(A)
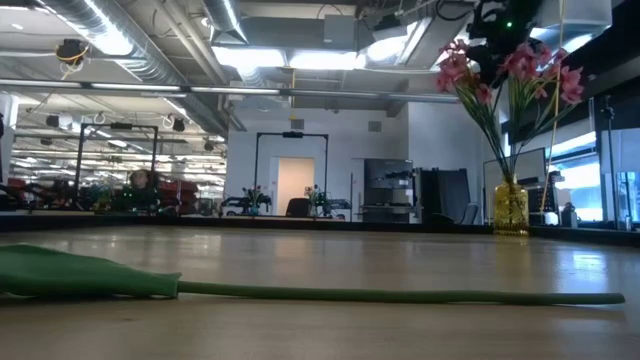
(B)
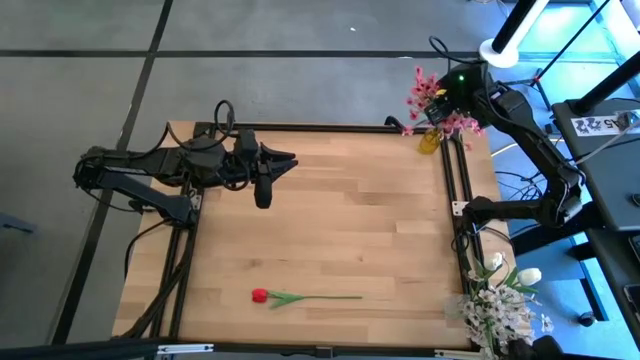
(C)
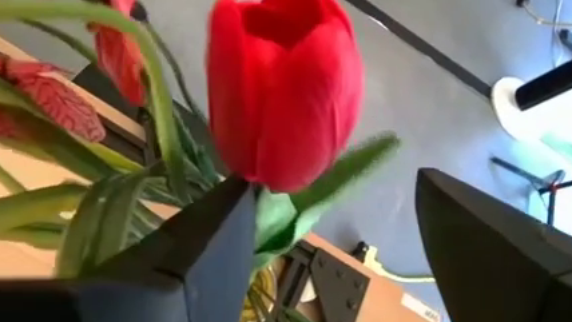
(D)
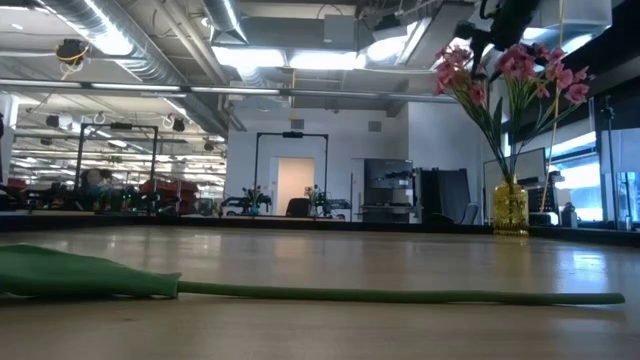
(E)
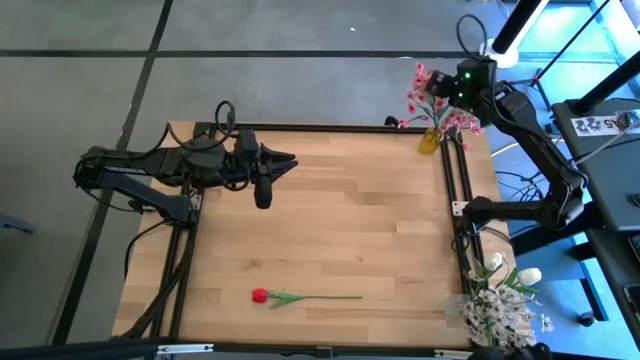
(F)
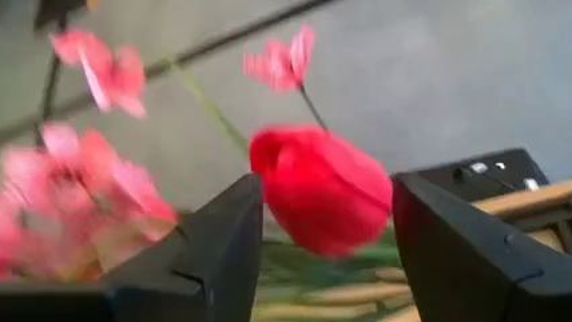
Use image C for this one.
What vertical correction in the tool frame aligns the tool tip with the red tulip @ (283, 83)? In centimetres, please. Up by 3 cm.
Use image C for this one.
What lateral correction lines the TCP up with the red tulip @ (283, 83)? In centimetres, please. Left by 1 cm.
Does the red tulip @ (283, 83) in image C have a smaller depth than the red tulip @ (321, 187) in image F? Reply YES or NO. YES.
